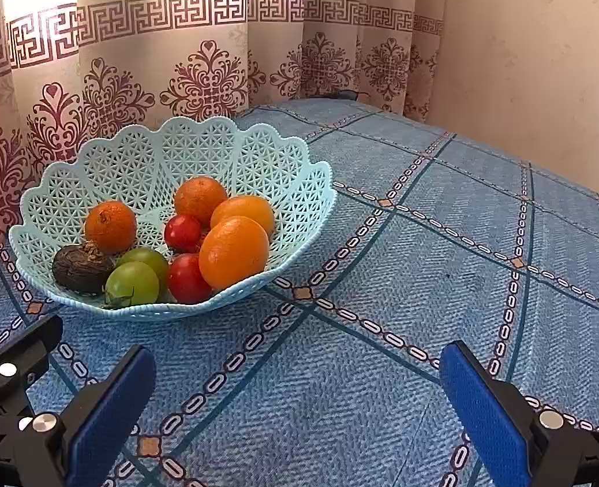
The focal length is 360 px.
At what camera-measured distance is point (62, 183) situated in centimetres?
22.7

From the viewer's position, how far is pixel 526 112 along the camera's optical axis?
85.5cm

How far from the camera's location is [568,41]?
667mm

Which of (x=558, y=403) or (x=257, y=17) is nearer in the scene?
(x=558, y=403)

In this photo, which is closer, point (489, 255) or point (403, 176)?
point (489, 255)

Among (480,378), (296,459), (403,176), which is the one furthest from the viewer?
(403,176)

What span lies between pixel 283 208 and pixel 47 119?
0.230 m

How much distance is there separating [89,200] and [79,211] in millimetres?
15

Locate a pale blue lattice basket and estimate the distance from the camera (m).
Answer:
[277, 164], 0.280 m

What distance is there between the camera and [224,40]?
39.2 cm

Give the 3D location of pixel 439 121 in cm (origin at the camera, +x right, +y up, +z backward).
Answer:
(45.5, 39.6, -105.0)

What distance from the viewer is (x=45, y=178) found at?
8.32 inches

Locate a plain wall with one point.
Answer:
(589, 36)

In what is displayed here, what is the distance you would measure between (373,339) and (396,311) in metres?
0.028

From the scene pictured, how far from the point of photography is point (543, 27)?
2.280 ft

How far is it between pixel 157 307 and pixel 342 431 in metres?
0.102

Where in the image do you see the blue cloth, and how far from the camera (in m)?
(474,268), 0.248 m

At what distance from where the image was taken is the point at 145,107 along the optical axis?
0.424m

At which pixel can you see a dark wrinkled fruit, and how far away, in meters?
(81,266), 0.170 meters

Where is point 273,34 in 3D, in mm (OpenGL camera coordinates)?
(-38, 316, -473)

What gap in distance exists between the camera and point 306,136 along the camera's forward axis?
0.401 meters
